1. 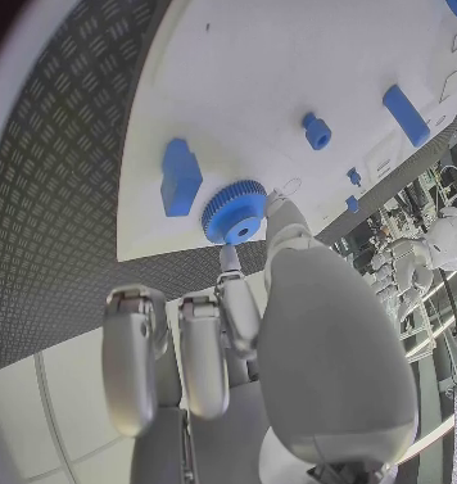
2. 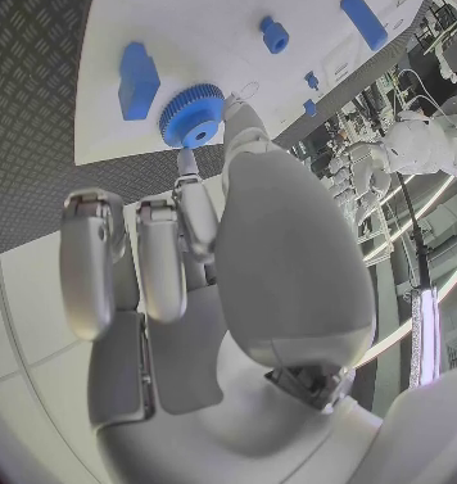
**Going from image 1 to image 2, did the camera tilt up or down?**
down

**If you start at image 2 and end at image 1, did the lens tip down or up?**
up

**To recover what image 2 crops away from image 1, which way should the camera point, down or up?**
up

